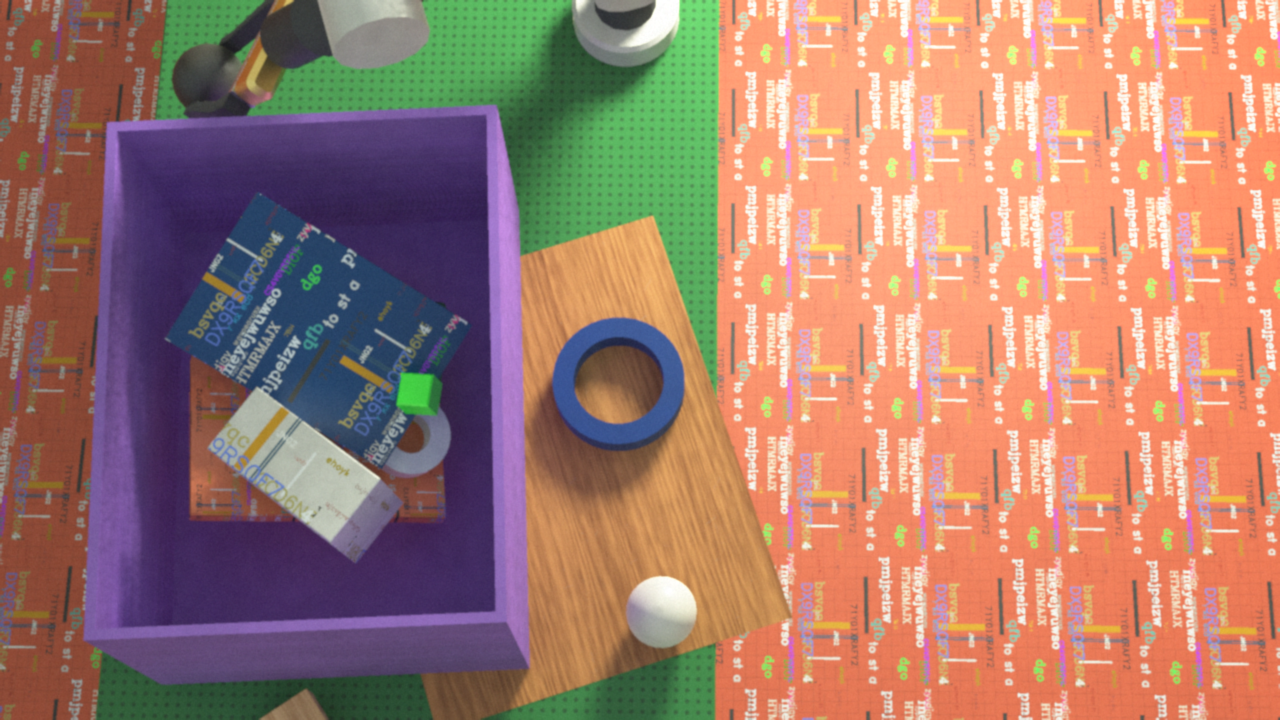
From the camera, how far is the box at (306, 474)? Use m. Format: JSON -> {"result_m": 1.45}
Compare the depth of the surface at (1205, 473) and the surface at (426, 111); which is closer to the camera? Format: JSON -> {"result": "surface at (426, 111)"}
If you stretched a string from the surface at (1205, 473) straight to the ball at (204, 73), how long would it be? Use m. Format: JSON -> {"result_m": 1.31}
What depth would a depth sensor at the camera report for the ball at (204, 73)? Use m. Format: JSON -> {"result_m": 1.62}
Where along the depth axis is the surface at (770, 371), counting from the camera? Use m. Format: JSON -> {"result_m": 2.38}
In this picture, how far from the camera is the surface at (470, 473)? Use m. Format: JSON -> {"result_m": 1.65}
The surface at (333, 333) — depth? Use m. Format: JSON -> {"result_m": 1.52}
